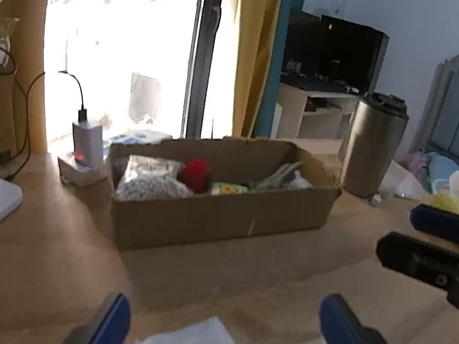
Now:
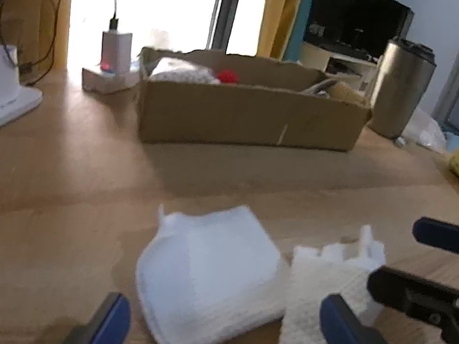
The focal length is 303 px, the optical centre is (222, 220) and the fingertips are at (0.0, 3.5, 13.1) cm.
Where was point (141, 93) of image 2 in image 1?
[112, 206]
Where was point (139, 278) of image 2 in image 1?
out of view
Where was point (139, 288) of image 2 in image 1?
out of view
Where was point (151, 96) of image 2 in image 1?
[121, 212]
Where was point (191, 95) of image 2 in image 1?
[159, 209]
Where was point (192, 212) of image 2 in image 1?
[166, 329]
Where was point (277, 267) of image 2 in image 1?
out of view
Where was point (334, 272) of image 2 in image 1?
out of view
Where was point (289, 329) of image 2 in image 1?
out of view
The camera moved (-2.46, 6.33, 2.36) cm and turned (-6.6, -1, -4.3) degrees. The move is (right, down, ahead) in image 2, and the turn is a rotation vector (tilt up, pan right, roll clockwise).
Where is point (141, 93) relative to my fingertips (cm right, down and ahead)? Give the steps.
Same point in image 1: (112, 206)
Lens distortion: too large to triangulate
Depth ≈ 25.6 cm
Right of the camera ≈ -7.5 cm
Down from the camera ≈ -11.8 cm
From the fingertips = (right, down, depth) - fingertips = (-7.5, -11.8, 25.6) - (0.0, 3.5, 13.1) = (-7.5, -15.3, 12.5) cm
Between the fingers? no
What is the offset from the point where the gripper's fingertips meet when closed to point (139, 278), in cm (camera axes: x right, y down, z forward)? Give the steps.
Same point in image 1: out of view, so can't triangulate
Depth ≈ 15.8 cm
Right of the camera ≈ -4.5 cm
Down from the camera ≈ 3.1 cm
From the fingertips = (right, down, depth) - fingertips = (-4.5, 3.1, 15.8) - (0.0, 3.5, 13.1) = (-4.5, -0.4, 2.7) cm
Between the fingers? no
